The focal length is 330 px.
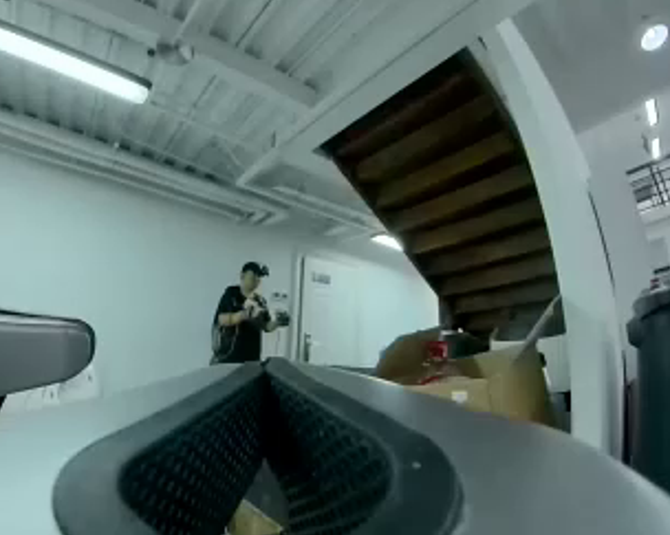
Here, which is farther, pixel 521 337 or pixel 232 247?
pixel 232 247

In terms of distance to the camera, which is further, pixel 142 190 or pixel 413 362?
pixel 142 190

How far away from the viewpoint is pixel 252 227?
355.3cm

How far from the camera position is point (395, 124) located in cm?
221.5

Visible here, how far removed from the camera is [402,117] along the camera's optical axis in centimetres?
213.7

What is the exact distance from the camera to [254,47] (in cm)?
172.2

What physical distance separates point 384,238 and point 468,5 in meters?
3.116

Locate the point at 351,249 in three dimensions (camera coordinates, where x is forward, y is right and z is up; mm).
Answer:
(4556, 226, 232)

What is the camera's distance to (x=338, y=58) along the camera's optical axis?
1.856 meters

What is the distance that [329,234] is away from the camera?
4231 millimetres

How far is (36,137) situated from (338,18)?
245.2cm

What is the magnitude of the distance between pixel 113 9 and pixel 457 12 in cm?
179.4

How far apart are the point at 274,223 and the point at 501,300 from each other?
246.2cm

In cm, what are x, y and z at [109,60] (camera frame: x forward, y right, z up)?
(159.9, -148.5, 135.5)

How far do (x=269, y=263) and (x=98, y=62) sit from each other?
2.644m

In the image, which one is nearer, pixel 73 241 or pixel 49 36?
pixel 49 36

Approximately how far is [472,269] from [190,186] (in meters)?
2.668

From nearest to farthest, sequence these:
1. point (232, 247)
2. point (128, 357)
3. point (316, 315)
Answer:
1. point (128, 357)
2. point (232, 247)
3. point (316, 315)

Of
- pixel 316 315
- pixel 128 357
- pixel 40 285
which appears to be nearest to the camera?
pixel 40 285

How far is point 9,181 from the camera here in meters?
1.921

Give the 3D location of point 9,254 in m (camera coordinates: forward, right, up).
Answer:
(1.915, -2.570, -0.031)

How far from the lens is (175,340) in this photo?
281.9 centimetres

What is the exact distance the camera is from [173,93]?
78.87 inches
